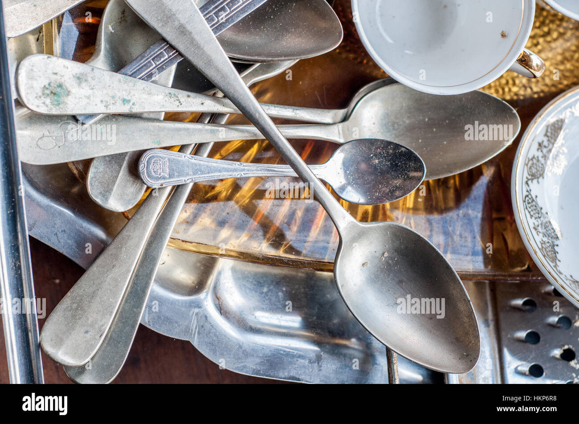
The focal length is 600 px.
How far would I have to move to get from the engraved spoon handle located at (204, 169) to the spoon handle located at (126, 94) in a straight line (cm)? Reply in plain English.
That's roughly 4.2 cm.

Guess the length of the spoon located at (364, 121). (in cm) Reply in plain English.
About 22.2 cm, I think.

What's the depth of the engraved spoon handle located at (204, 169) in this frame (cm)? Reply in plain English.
Close to 24.5 cm.

